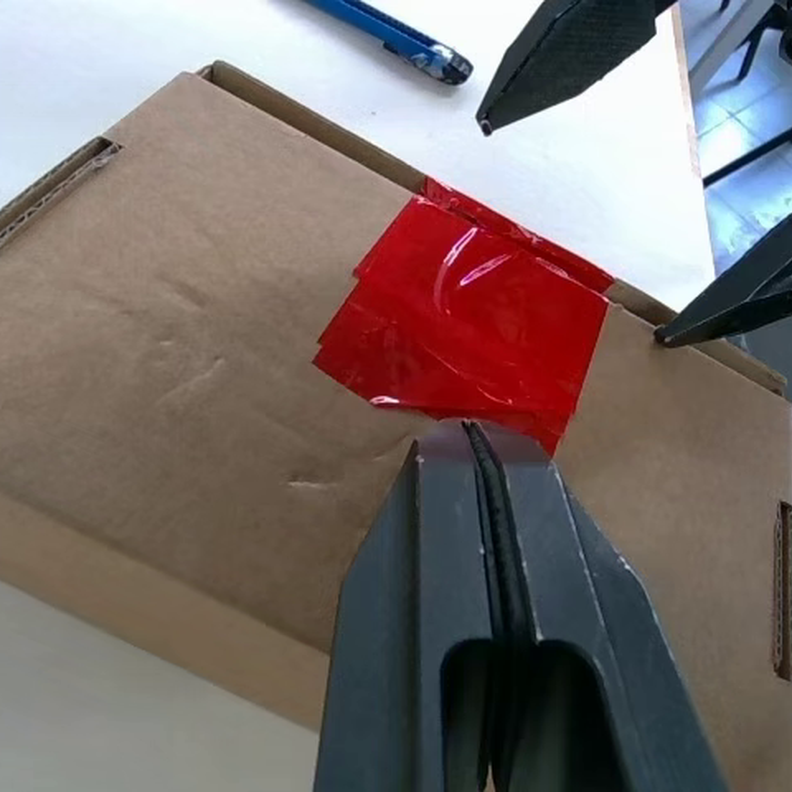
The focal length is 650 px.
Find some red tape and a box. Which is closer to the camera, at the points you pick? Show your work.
Red tape: pixel (469, 317), depth ~ 12.4 cm
Box: pixel (124, 441), depth ~ 9.0 cm
Depths: 9.0 < 12.4
Closer: box
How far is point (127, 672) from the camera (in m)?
0.131
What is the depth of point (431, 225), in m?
0.134
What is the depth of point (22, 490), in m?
0.085
